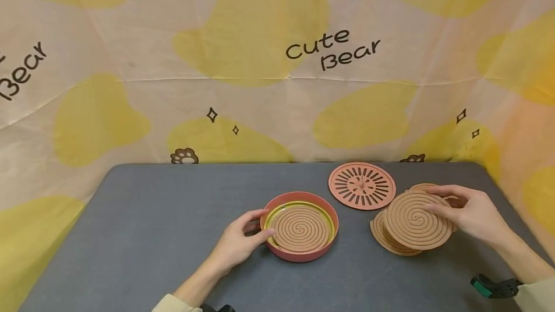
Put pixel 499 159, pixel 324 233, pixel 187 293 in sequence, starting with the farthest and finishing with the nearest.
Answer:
1. pixel 499 159
2. pixel 324 233
3. pixel 187 293

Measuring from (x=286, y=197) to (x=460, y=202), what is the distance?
0.341 metres

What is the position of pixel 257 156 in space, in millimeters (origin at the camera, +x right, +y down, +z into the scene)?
(-55, 3, 761)

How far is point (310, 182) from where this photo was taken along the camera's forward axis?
0.714 metres

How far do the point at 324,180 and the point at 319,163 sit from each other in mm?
85

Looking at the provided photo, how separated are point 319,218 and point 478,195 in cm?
29.6

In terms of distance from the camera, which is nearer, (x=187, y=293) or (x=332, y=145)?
(x=187, y=293)

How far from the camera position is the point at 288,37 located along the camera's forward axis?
542 millimetres

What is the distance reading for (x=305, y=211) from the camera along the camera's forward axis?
611 millimetres

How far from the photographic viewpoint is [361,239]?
1.903 feet

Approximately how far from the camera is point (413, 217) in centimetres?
51.6

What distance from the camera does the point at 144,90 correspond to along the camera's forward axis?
0.623 meters

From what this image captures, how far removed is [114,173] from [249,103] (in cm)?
43.0

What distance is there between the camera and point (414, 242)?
50.1cm

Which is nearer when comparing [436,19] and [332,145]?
[436,19]

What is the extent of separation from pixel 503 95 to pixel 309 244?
0.569 meters

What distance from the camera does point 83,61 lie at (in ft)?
1.794

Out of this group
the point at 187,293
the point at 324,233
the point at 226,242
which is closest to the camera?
the point at 187,293

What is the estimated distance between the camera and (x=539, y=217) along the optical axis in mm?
564

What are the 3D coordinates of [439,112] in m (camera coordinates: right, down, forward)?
(0.395, -0.118, 0.659)

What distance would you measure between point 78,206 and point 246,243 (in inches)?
18.39

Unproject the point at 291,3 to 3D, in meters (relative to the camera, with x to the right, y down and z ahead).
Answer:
(0.025, -0.304, 0.495)
